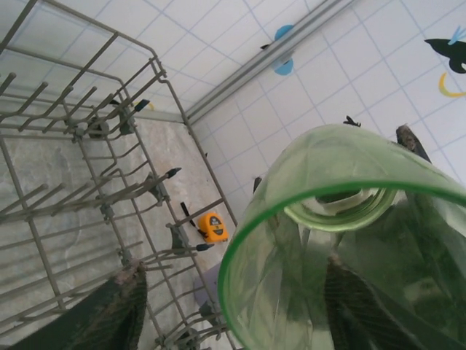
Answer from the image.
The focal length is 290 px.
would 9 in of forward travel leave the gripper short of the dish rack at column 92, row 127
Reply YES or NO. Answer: YES
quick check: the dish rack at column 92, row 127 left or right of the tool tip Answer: Left
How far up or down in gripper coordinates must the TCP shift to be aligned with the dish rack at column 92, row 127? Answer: Down 1.9 in
